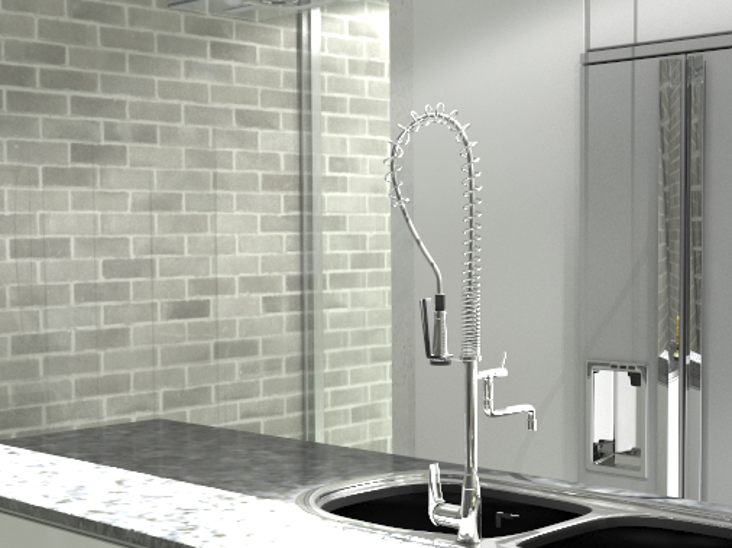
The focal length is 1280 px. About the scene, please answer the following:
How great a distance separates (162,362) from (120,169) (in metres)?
0.78

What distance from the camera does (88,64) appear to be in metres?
4.76

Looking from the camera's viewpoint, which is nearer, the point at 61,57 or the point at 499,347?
the point at 499,347

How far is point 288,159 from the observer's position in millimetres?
5523

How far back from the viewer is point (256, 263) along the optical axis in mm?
5394

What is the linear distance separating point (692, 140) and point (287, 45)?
241 centimetres

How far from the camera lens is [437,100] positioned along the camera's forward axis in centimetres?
421

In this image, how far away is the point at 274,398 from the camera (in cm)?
548

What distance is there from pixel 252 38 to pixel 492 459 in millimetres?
2203

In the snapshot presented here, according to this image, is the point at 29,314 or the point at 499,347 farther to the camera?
the point at 29,314

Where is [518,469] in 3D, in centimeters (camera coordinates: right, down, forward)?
(48, 61, 403)

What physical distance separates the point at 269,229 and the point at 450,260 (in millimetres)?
1441

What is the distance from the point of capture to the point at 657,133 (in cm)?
363

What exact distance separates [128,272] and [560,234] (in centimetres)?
181

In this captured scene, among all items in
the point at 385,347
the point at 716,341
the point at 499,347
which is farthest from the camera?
the point at 385,347

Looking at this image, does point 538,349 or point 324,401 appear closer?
point 538,349

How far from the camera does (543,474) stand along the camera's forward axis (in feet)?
13.0

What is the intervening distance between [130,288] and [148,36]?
3.21 feet

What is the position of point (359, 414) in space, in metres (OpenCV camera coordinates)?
(-0.03, 0.59, 5.38)

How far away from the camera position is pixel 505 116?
4.03 m

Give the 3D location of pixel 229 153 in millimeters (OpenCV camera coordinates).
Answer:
(-564, -494, 5275)

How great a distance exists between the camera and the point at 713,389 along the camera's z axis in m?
3.53

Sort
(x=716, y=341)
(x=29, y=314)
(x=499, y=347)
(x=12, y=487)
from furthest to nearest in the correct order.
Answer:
(x=29, y=314)
(x=499, y=347)
(x=716, y=341)
(x=12, y=487)
